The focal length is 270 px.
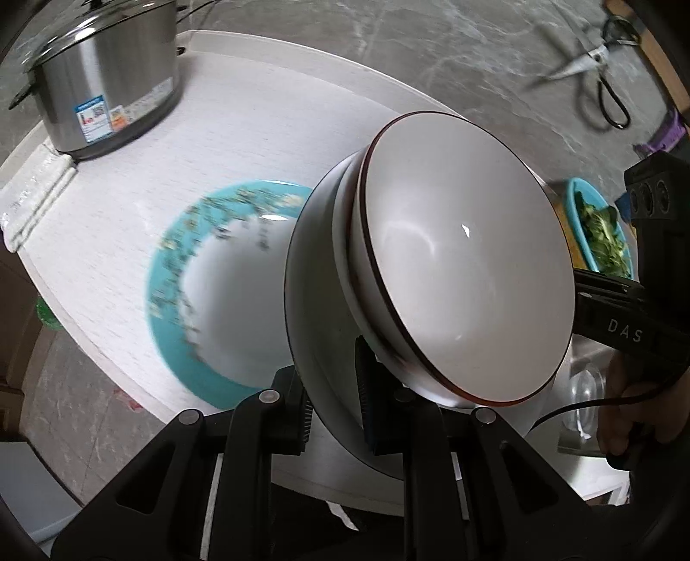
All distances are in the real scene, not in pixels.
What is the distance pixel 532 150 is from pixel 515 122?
0.224 ft

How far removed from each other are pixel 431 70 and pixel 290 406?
1.678 ft

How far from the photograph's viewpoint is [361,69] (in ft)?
1.22

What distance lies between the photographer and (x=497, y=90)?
31.2 centimetres

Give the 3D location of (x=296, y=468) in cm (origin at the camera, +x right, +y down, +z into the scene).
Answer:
(-2.9, 13.4, 15.4)

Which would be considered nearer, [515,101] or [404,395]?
[404,395]

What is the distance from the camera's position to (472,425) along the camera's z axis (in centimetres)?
6.4

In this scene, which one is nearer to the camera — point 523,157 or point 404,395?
point 404,395

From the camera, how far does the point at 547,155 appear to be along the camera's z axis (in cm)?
35.8

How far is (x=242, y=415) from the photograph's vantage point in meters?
0.07

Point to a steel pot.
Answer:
[103, 82]

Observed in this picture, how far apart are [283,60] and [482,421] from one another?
0.60 meters

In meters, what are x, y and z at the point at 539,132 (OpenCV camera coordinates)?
(0.376, -0.276, 0.333)

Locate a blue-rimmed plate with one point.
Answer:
(194, 302)

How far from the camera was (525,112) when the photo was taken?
0.32 m

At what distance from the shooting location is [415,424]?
64 millimetres

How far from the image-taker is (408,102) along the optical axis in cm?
39.9

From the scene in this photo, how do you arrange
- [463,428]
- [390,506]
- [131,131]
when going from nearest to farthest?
[463,428] < [390,506] < [131,131]
